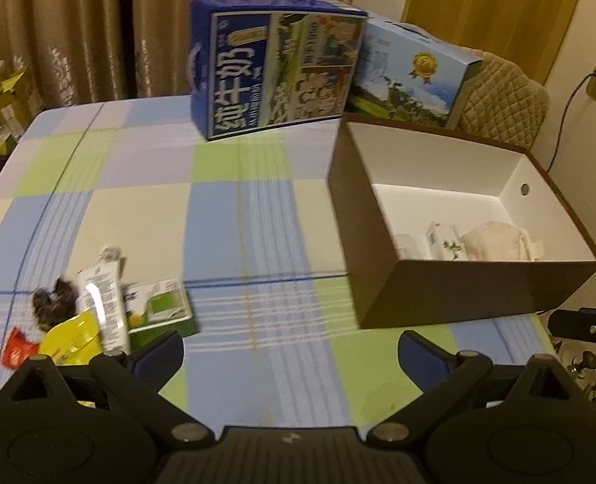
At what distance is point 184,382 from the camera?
289mm

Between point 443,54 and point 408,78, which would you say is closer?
point 443,54

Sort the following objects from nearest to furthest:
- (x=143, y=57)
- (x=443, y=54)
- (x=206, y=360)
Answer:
1. (x=206, y=360)
2. (x=443, y=54)
3. (x=143, y=57)

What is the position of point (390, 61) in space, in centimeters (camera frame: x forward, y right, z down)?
(55.2, 16.9, -33.1)

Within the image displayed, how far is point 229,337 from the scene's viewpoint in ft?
1.077

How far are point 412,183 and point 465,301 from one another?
24.6cm

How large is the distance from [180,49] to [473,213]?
1391mm

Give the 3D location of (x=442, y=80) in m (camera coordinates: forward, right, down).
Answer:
(0.510, 0.249, -0.278)

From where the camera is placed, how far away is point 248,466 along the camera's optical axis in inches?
1.97

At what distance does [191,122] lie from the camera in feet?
1.871

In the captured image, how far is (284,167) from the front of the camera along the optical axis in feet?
1.701

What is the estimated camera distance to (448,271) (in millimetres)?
286

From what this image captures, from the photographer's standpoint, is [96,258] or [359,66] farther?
[359,66]

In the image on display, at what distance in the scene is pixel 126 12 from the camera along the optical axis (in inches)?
43.47

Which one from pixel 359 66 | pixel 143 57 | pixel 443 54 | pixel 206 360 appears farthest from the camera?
pixel 143 57

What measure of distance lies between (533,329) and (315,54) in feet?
1.753

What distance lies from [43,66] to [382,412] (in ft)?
6.072

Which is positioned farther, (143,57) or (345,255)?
(143,57)

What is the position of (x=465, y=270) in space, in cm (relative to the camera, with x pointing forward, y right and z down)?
(28.7, 15.2, 2.5)

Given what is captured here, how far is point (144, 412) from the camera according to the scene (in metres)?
0.063

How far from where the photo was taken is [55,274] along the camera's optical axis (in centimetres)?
33.3

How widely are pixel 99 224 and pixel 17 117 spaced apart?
0.819 metres

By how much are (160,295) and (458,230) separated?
42.3cm
